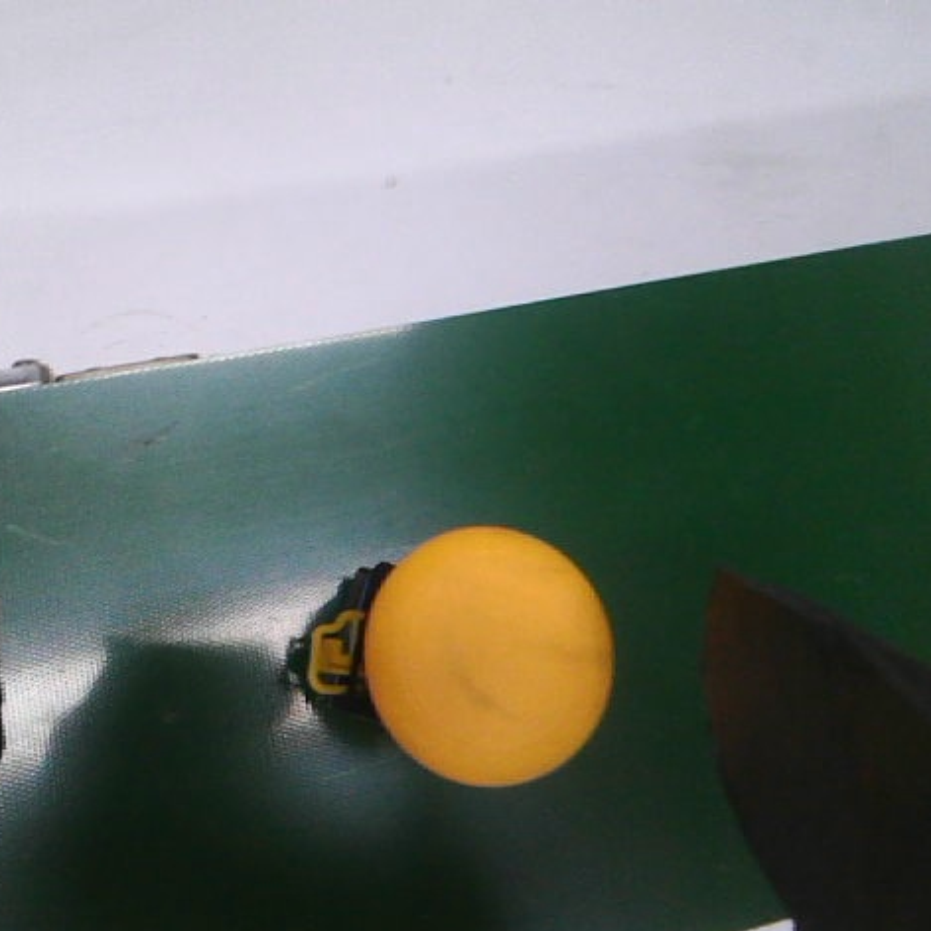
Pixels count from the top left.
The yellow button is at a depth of 14 cm.
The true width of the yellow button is 4 cm.
